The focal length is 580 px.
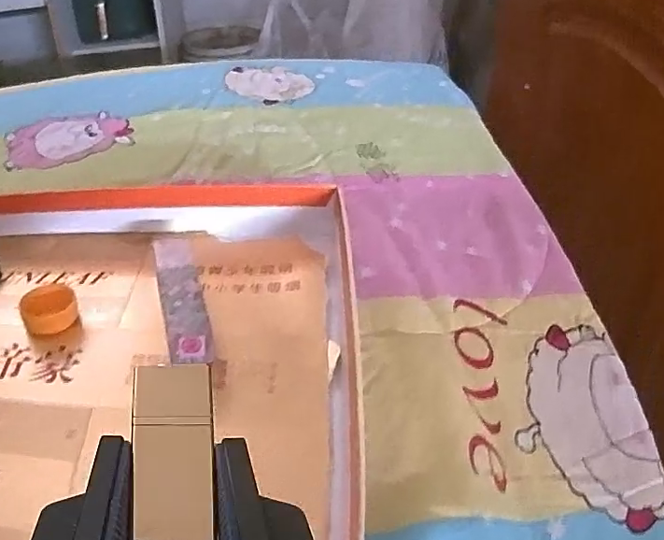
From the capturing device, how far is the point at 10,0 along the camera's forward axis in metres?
1.367

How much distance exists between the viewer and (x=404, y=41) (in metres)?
1.345

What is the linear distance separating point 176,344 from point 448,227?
19.2 centimetres

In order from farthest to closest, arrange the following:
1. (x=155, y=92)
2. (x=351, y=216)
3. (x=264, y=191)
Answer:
(x=155, y=92) > (x=351, y=216) > (x=264, y=191)

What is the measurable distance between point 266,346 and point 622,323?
56.6 centimetres

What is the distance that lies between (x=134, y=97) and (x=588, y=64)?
58.3cm

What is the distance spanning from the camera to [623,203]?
0.651 metres

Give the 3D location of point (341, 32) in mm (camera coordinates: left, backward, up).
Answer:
(-54, -1502, 649)

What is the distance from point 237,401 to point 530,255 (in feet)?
0.670

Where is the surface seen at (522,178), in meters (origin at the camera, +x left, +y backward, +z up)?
(-0.335, -0.955, 0.156)

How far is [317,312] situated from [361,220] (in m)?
0.093

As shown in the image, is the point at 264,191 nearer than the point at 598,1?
Yes

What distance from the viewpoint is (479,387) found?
0.853 ft

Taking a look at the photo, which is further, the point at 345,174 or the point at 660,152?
the point at 660,152

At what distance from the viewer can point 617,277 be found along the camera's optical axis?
67.5cm

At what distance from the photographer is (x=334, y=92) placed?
52.8 centimetres

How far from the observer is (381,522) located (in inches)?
8.01

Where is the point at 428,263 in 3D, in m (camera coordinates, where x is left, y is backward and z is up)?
(-0.055, -0.328, 0.004)

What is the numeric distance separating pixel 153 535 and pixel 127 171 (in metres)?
0.347

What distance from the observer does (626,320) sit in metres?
0.654

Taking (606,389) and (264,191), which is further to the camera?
(264,191)

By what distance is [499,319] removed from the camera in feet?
0.974

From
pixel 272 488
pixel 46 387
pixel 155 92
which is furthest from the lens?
pixel 155 92
